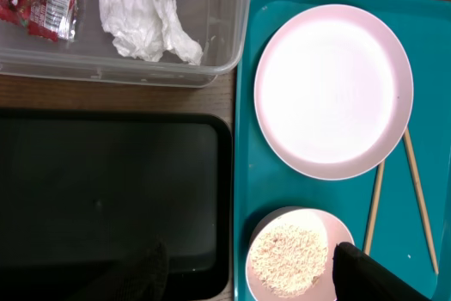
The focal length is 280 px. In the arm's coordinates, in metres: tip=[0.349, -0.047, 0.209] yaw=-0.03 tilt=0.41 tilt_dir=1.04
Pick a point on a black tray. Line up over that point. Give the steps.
Black tray: at (99, 181)
Going straight down, the gripper lands at: (210, 166)
Error right in the image ~ -0.114 m
Error up in the image ~ -0.013 m
Image right, in the arm's axes = (cos(yaw), sin(yaw)) = (cos(-0.03), sin(-0.03)) = (1.000, -0.030)
Image up, in the arm's axes = (-sin(yaw), cos(yaw)) = (0.030, 1.000)
Move = error right * image right + error up * image up = -0.114 * (1.000, -0.030) + (-0.013) * (0.030, 1.000) = (-0.114, -0.010) m
Goal = tip + move = (0.349, -0.047) + (-0.114, -0.010) = (0.235, -0.057) m
Distance to move = sqrt((-0.114)**2 + (-0.010)**2) = 0.114 m
Already lined up (within 0.02 m)? 0.114 >= 0.02, so no
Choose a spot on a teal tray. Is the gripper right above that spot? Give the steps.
Teal tray: at (436, 27)
Going straight down, the gripper lands at: (210, 166)
Error right in the image ~ 0.275 m
Error up in the image ~ 0.169 m
Image right, in the arm's axes = (cos(yaw), sin(yaw)) = (cos(-0.03), sin(-0.03)) = (1.000, -0.030)
Image up, in the arm's axes = (-sin(yaw), cos(yaw)) = (0.030, 1.000)
Move = error right * image right + error up * image up = 0.275 * (1.000, -0.030) + 0.169 * (0.030, 1.000) = (0.280, 0.161) m
Goal = tip + move = (0.349, -0.047) + (0.280, 0.161) = (0.629, 0.114) m
Distance to move = sqrt(0.280**2 + 0.161**2) = 0.323 m
Lined up (within 0.02 m)? 0.323 >= 0.02, so no
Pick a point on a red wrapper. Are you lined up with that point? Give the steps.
Red wrapper: at (45, 15)
Going straight down, the gripper lands at: (210, 166)
Error right in the image ~ -0.145 m
Error up in the image ~ 0.139 m
Image right, in the arm's axes = (cos(yaw), sin(yaw)) = (cos(-0.03), sin(-0.03)) = (1.000, -0.030)
Image up, in the arm's axes = (-sin(yaw), cos(yaw)) = (0.030, 1.000)
Move = error right * image right + error up * image up = -0.145 * (1.000, -0.030) + 0.139 * (0.030, 1.000) = (-0.141, 0.143) m
Goal = tip + move = (0.349, -0.047) + (-0.141, 0.143) = (0.208, 0.096) m
Distance to move = sqrt((-0.141)**2 + 0.143**2) = 0.201 m
Lined up (within 0.02 m)? 0.201 >= 0.02, so no
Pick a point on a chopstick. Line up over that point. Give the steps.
Chopstick: at (411, 159)
Going straight down, the gripper lands at: (210, 166)
Error right in the image ~ 0.249 m
Error up in the image ~ 0.006 m
Image right, in the arm's axes = (cos(yaw), sin(yaw)) = (cos(-0.03), sin(-0.03)) = (1.000, -0.030)
Image up, in the arm's axes = (-sin(yaw), cos(yaw)) = (0.030, 1.000)
Move = error right * image right + error up * image up = 0.249 * (1.000, -0.030) + 0.006 * (0.030, 1.000) = (0.249, -0.001) m
Goal = tip + move = (0.349, -0.047) + (0.249, -0.001) = (0.598, -0.048) m
Distance to move = sqrt(0.249**2 + (-0.001)**2) = 0.249 m
Already lined up (within 0.02 m)? 0.249 >= 0.02, so no
